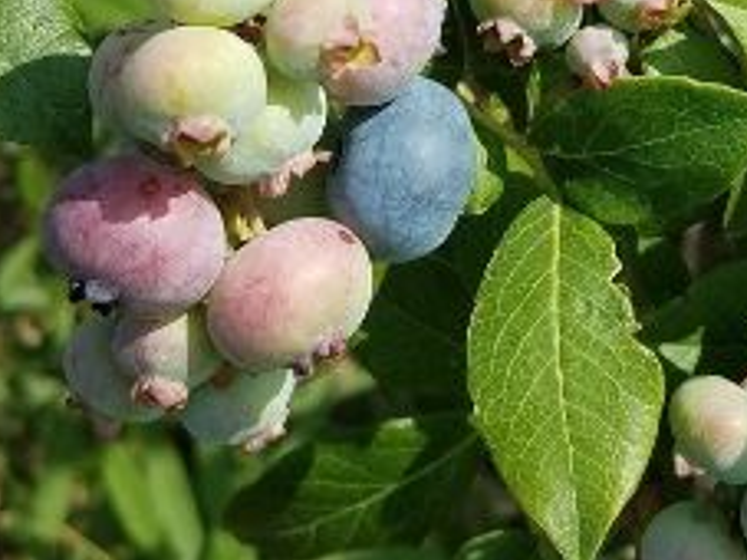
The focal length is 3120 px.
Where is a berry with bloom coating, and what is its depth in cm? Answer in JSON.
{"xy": [406, 172], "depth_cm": 23.9}
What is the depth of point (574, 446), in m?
0.248
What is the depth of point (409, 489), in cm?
31.2
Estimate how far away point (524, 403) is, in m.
0.249
